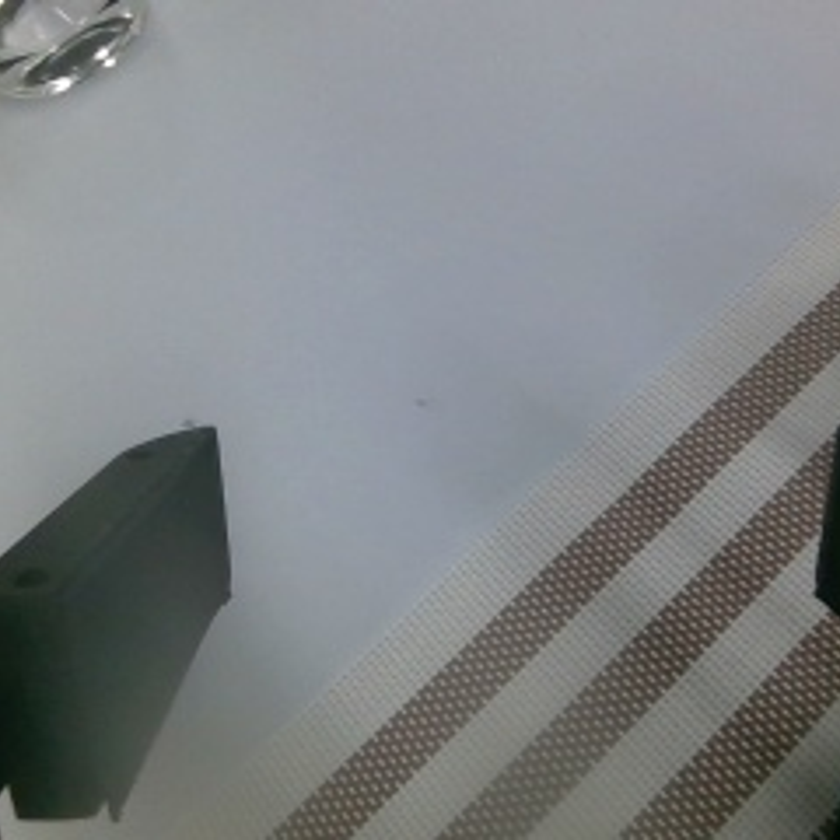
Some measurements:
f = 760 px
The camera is 166 mm above the tabletop.
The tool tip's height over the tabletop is 60 mm.
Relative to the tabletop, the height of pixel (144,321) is 0 mm.
